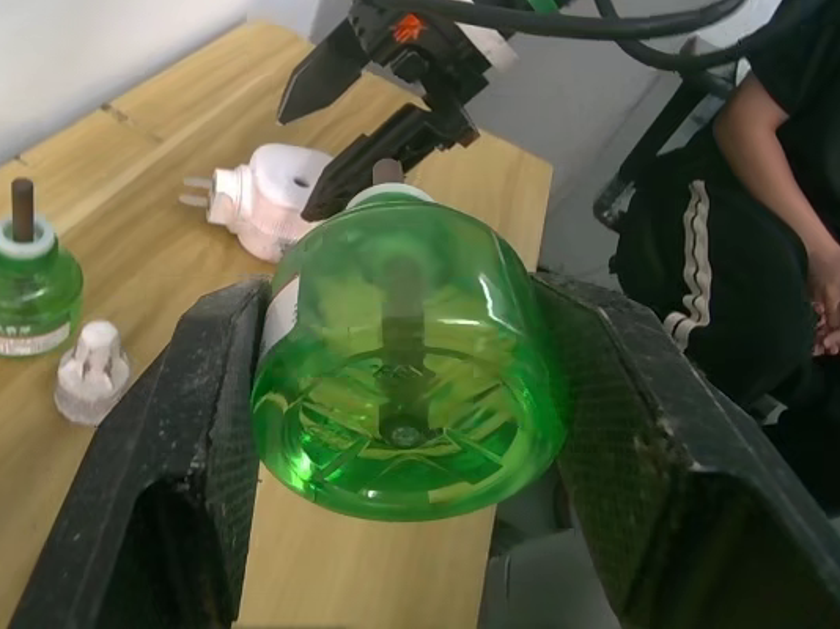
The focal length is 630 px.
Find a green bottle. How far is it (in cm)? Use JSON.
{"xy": [408, 393], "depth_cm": 8.0}
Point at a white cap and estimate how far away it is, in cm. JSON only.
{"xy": [93, 370], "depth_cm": 24.0}
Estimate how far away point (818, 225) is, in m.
0.880
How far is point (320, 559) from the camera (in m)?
0.235
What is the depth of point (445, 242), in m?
0.086
